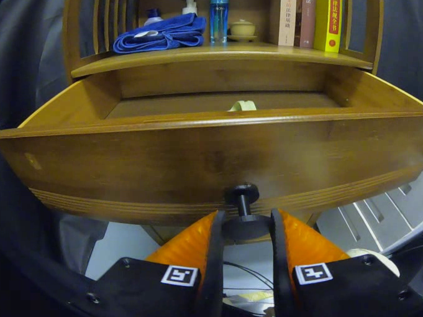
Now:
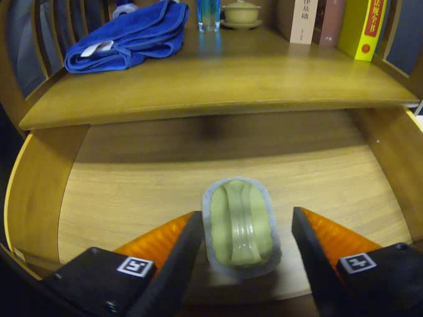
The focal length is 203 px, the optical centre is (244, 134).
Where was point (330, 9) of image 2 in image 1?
[305, 20]
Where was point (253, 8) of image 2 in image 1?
[251, 24]
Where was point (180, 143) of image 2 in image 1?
[198, 106]
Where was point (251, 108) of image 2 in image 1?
[254, 58]
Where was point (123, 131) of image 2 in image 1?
[150, 102]
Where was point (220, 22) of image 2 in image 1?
[227, 36]
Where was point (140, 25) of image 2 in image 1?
[177, 24]
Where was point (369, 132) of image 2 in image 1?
[345, 101]
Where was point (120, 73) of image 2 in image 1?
[162, 51]
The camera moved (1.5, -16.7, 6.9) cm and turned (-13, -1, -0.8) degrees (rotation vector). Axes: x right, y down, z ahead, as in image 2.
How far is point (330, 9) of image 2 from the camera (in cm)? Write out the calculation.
Same point in image 1: (305, 20)
Lens distortion: too large to triangulate
Depth ≈ 26.7 cm
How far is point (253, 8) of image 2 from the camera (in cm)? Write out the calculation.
Same point in image 1: (251, 24)
Lens distortion: too large to triangulate
Depth ≈ 33.7 cm
